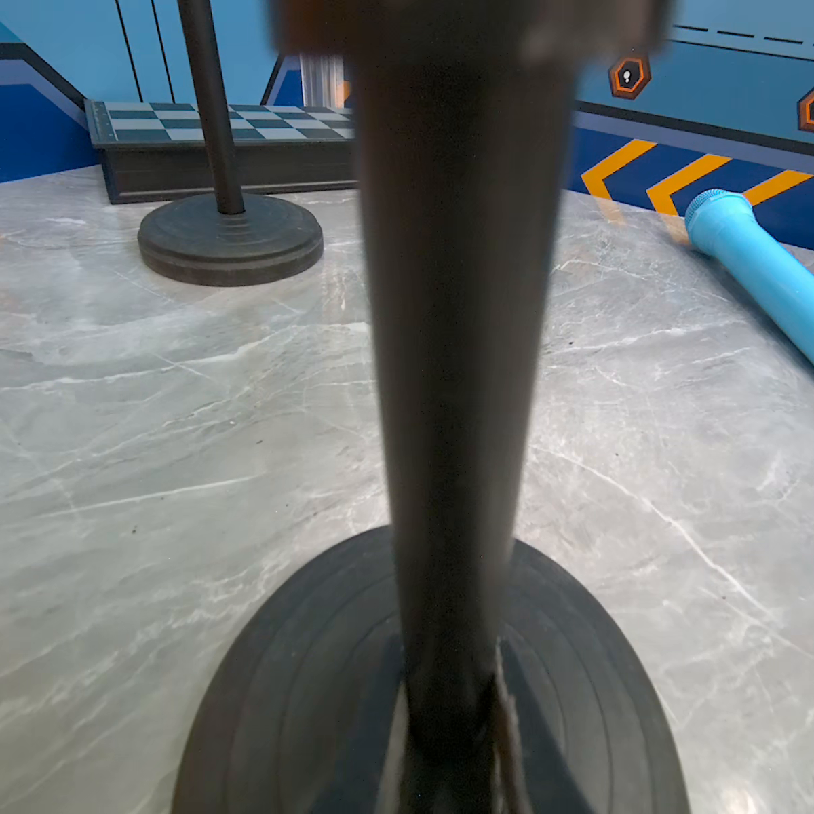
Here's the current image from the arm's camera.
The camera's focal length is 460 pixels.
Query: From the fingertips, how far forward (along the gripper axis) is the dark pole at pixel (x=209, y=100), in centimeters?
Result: 24.4 centimeters more.
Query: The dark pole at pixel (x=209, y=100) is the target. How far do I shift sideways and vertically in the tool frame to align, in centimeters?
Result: The alignment correction needed for the dark pole at pixel (x=209, y=100) in the gripper's own frame is 13.9 centimeters left and 11.4 centimeters up.
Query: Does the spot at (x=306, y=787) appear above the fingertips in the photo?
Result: No.
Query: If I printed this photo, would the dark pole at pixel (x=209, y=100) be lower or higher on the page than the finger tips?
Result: The dark pole at pixel (x=209, y=100) is higher in the photo.
